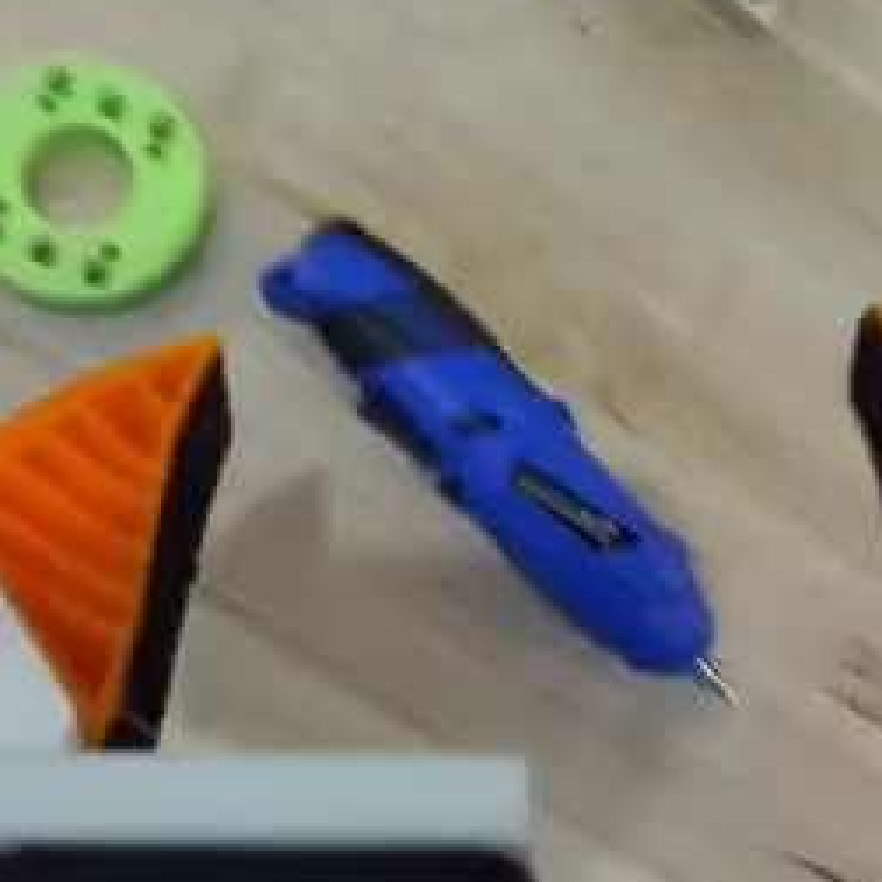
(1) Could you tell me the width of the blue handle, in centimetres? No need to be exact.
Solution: 5cm.
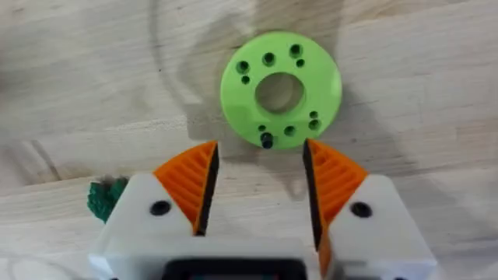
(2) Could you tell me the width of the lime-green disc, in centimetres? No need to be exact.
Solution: 9cm.
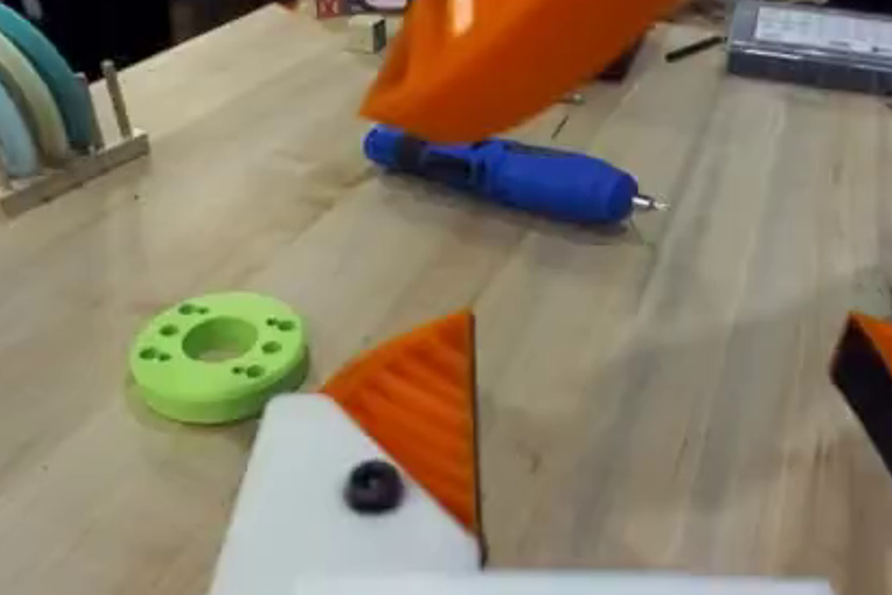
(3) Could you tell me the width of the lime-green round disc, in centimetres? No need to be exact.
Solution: 8cm.
